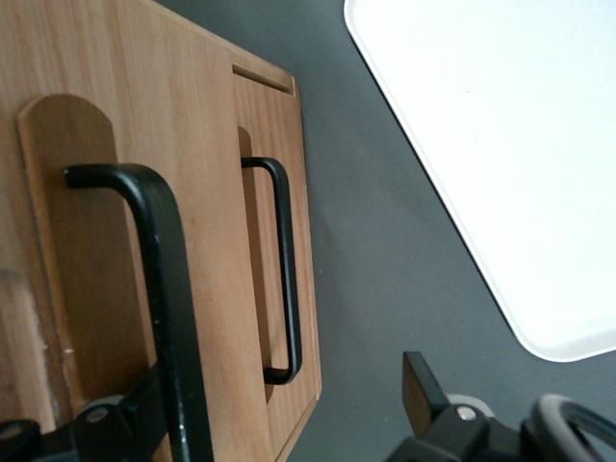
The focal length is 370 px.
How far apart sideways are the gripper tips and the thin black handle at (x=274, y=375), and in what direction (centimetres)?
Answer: Probably 2.0 centimetres left.
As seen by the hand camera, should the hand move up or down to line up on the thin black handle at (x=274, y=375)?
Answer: Move down in the image.
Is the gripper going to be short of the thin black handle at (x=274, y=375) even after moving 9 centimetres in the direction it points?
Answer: Yep
